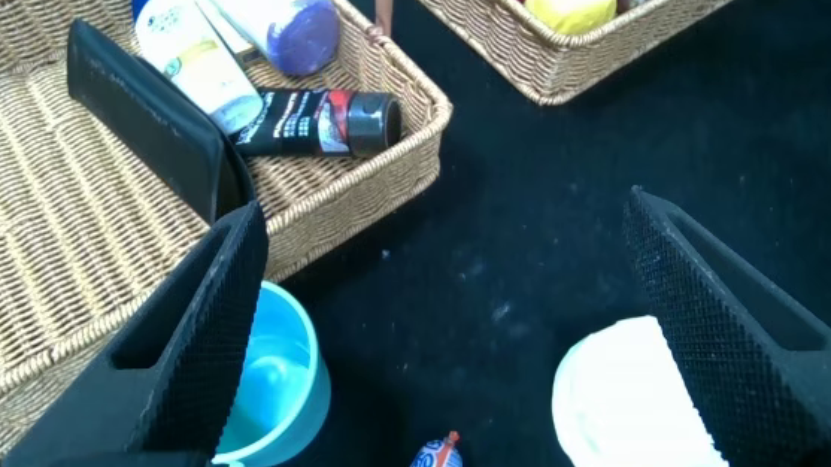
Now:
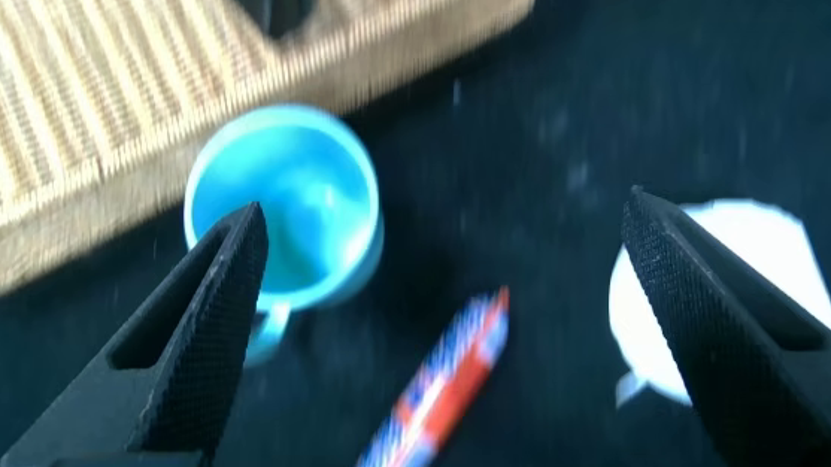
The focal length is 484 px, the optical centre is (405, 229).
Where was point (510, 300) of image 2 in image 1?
[461, 441]
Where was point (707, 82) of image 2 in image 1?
[590, 222]
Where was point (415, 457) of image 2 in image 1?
out of view
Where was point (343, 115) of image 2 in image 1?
[285, 282]
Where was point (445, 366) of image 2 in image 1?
out of view
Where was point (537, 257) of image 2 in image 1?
[479, 391]
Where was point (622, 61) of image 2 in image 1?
[519, 213]
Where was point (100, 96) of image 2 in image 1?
[50, 290]
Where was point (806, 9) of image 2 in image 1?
[647, 162]
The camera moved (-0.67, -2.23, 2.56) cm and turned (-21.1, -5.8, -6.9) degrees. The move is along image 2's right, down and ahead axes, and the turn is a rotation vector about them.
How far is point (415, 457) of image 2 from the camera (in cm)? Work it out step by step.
Same point in image 1: out of view, so can't triangulate
Depth ≈ 23.6 cm
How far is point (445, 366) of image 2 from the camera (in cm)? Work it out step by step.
Same point in image 1: out of view, so can't triangulate
Depth ≈ 24.6 cm
